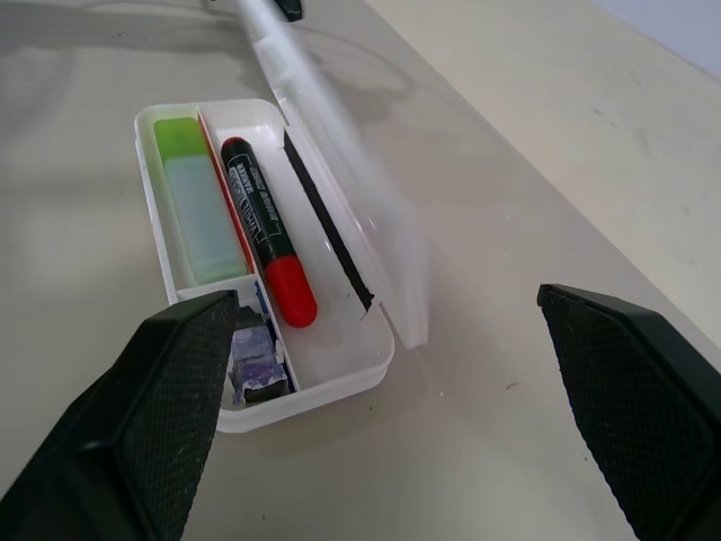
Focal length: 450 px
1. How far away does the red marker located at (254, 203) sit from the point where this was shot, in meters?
0.238m
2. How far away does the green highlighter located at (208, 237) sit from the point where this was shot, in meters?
0.224m
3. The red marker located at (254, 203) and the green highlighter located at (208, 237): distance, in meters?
0.031m
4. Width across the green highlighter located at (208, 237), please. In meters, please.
0.025m
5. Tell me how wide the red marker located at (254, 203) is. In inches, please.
0.7in
